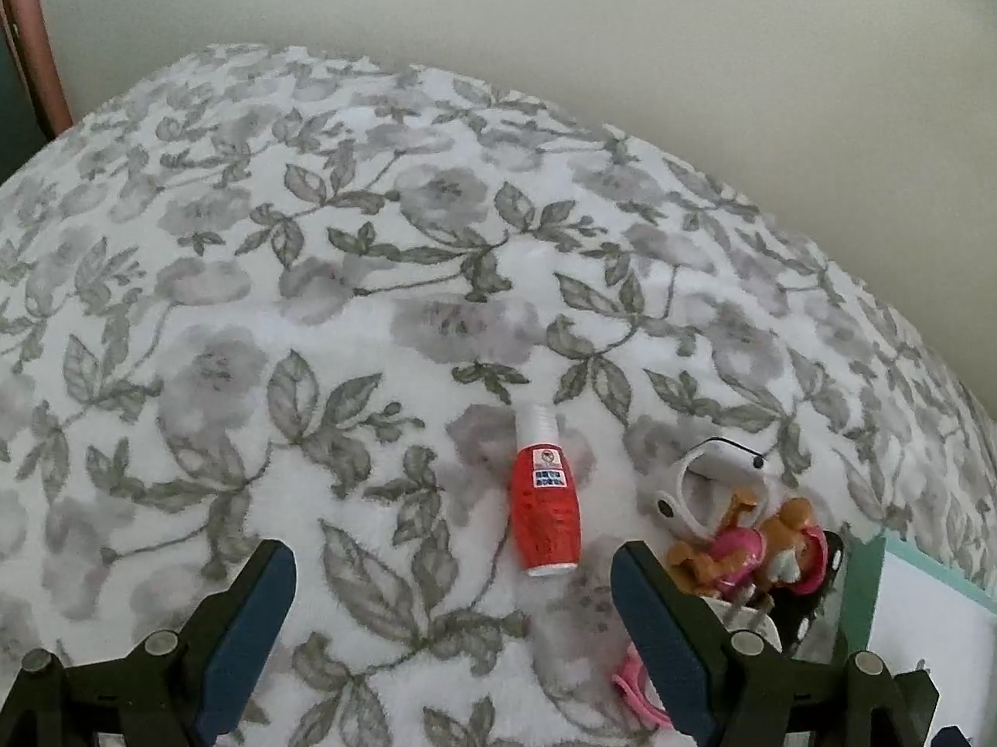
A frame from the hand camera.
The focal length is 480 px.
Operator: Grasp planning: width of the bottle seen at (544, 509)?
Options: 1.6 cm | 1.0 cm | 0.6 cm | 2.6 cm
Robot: 2.6 cm
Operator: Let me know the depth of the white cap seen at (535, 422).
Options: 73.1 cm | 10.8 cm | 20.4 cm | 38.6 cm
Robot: 20.4 cm
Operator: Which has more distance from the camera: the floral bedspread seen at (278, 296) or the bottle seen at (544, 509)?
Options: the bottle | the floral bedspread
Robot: the floral bedspread
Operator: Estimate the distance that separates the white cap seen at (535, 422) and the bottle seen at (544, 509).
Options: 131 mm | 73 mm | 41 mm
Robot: 41 mm
